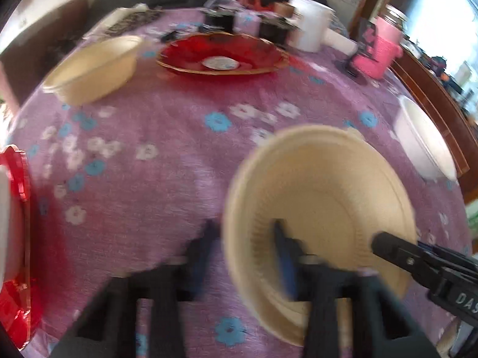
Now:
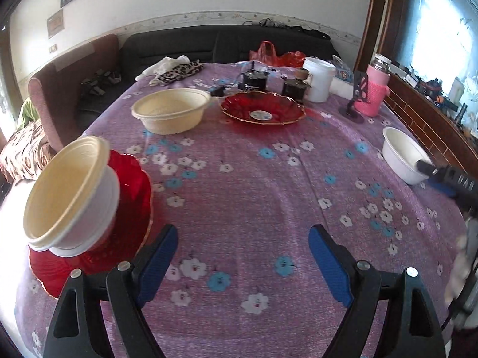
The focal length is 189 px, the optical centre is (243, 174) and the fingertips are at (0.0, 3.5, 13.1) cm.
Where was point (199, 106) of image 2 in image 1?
[121, 55]
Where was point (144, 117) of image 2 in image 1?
[59, 85]
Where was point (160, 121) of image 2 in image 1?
[72, 86]
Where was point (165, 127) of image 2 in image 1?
[75, 93]
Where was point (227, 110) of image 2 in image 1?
[168, 58]
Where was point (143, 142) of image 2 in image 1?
[59, 120]
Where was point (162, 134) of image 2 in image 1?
[78, 104]
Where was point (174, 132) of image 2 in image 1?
[90, 100]
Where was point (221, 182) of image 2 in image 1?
[135, 180]
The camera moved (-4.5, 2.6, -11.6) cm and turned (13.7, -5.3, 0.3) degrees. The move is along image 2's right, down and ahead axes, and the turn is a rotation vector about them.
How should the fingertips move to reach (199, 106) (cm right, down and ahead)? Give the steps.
In image 1: (121, 55)
Lens distortion: too large to triangulate
Estimated depth ≈ 27.9 cm
Right of the camera ≈ -7.0 cm
Down from the camera ≈ -10.7 cm
Offset = (right, down, depth) − fingertips = (-7.0, -10.7, 27.9) − (0.0, 3.5, 13.1) = (-7.0, -14.2, 14.8) cm
If I closed now, would that point be between the fingertips? no
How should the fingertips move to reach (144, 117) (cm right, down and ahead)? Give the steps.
In image 1: (59, 85)
Lens distortion: too large to triangulate
Estimated depth ≈ 25.3 cm
Right of the camera ≈ -15.3 cm
Down from the camera ≈ -8.7 cm
Offset = (right, down, depth) − fingertips = (-15.3, -8.7, 25.3) − (0.0, 3.5, 13.1) = (-15.3, -12.2, 12.2) cm
If I closed now, would that point be between the fingertips? no
